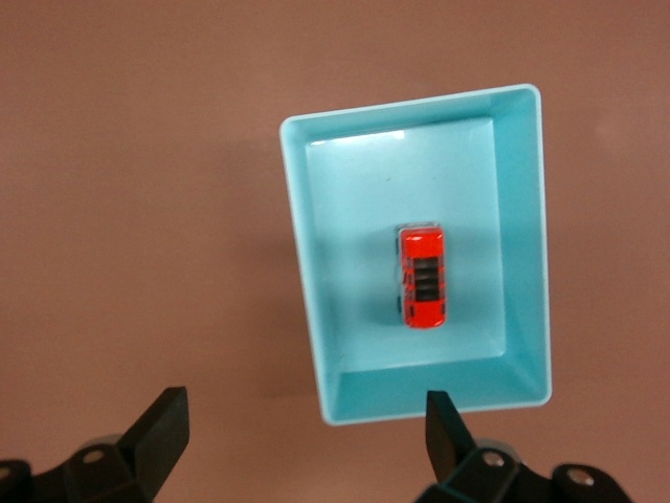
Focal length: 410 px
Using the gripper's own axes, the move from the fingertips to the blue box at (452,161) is 15 cm to the right, 13 cm up and 33 cm forward.
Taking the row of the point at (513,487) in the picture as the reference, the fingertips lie above it.
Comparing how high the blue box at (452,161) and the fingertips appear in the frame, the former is higher.
